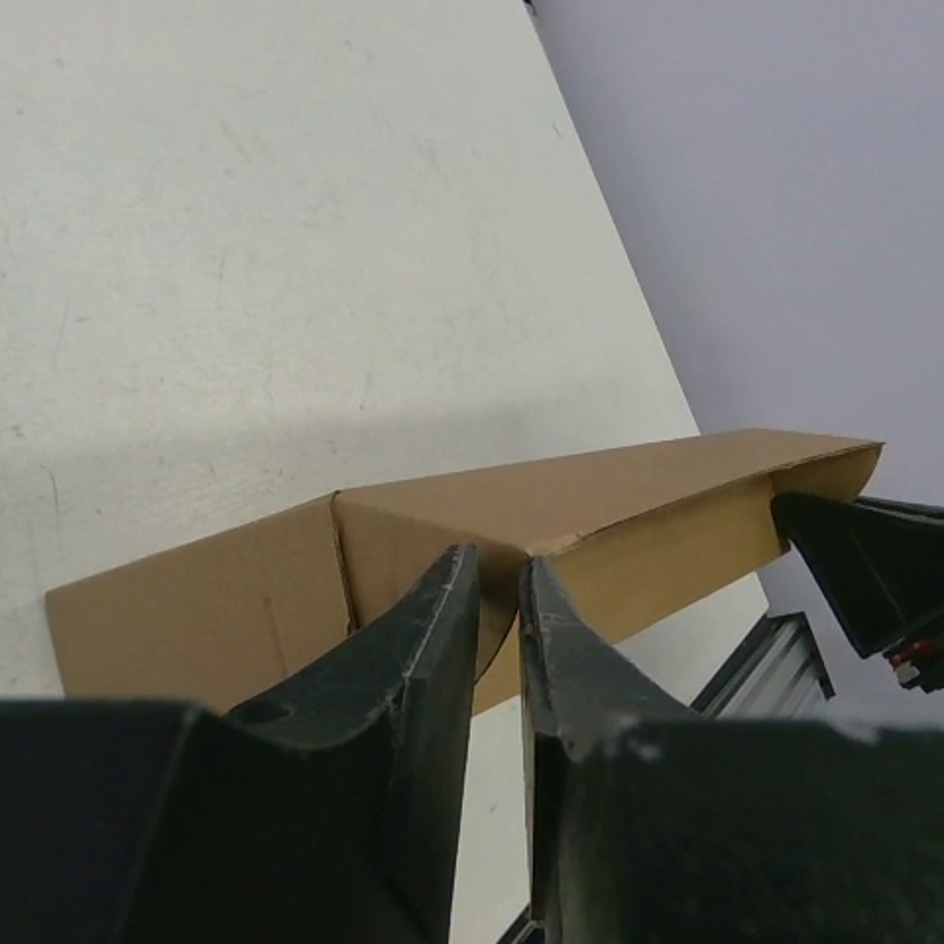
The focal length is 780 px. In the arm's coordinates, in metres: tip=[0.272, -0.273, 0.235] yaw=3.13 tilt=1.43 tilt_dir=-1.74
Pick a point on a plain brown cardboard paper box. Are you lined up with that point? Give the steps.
Plain brown cardboard paper box: pixel (353, 555)
Going straight down, the gripper lands at: (264, 644)
Offset right in the picture ~ -0.003 m
Offset up in the picture ~ 0.014 m
Picture right, in the arm's axes = (cos(yaw), sin(yaw)) = (cos(3.13), sin(3.13)) = (-1.000, 0.012)
Picture up, in the arm's axes = (-sin(yaw), cos(yaw)) = (-0.012, -1.000)
Move = offset right * picture right + offset up * picture up = -0.003 * (-1.000, 0.012) + 0.014 * (-0.012, -1.000) = (0.003, -0.014) m
Target = tip + move = (0.272, -0.273) + (0.003, -0.014) = (0.275, -0.287) m
Length of the move = sqrt(0.003**2 + (-0.014)**2) = 0.014 m
Lined up (within 0.02 m)? 0.014 < 0.02, so yes
